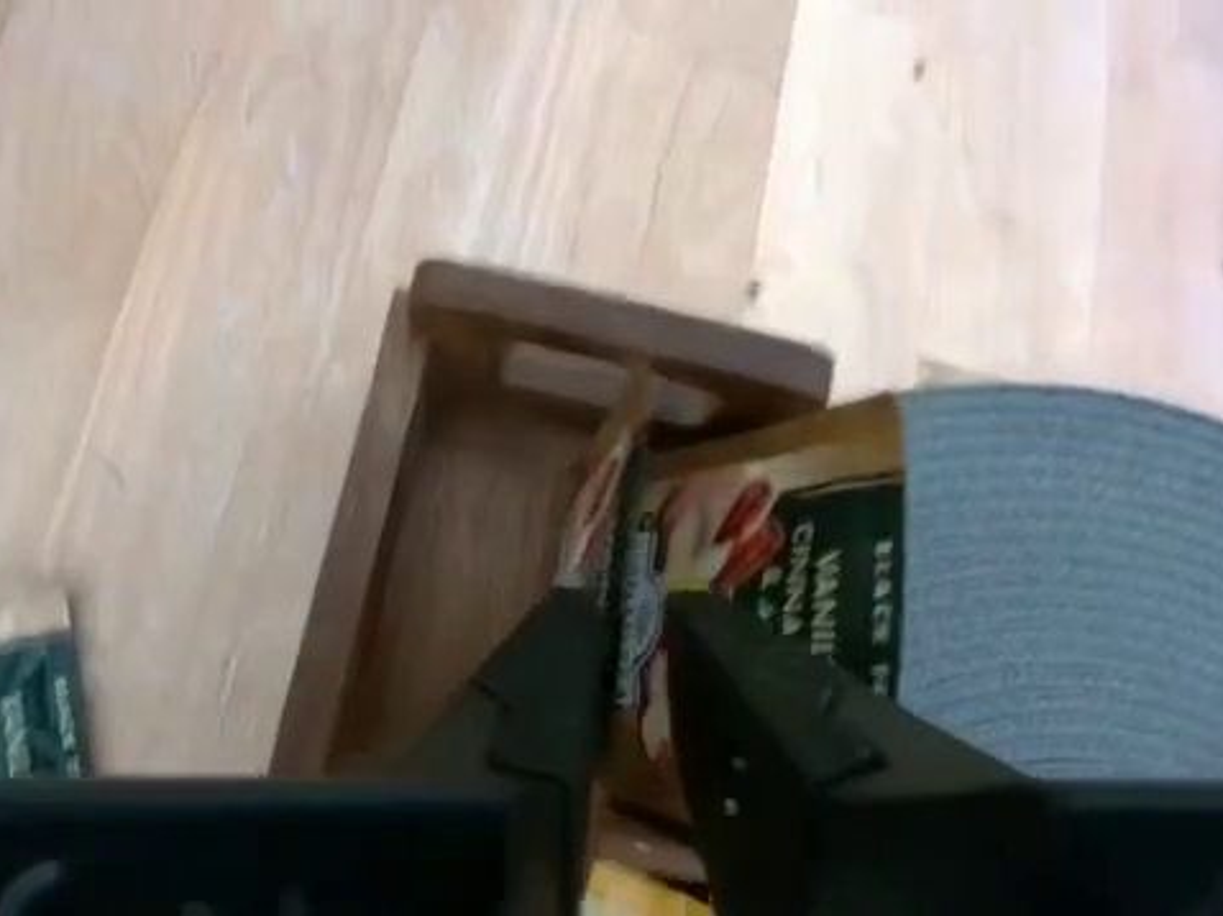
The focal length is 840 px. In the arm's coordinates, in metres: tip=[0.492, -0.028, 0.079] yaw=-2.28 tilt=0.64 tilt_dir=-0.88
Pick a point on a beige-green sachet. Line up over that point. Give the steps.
Beige-green sachet: pixel (802, 551)
Spot straight below the gripper: (556, 644)
Gap right in the image ≈ 0.029 m
Gap up in the image ≈ 0.011 m
Image right, in the arm's axes = (cos(yaw), sin(yaw)) = (cos(-2.28), sin(-2.28)) = (-0.651, -0.759)
Image up, in the arm's axes = (-sin(yaw), cos(yaw)) = (0.759, -0.651)
Move = gap right × image right + gap up × image up = 0.029 × (-0.651, -0.759) + 0.011 × (0.759, -0.651) = (-0.011, -0.029) m
Target = tip + move = (0.492, -0.028) + (-0.011, -0.029) = (0.481, -0.057) m
Distance to move = √((-0.011)² + (-0.029)²) = 0.031 m
Lined up to begin with (within 0.02 m)? 0.031 ≥ 0.02, so no
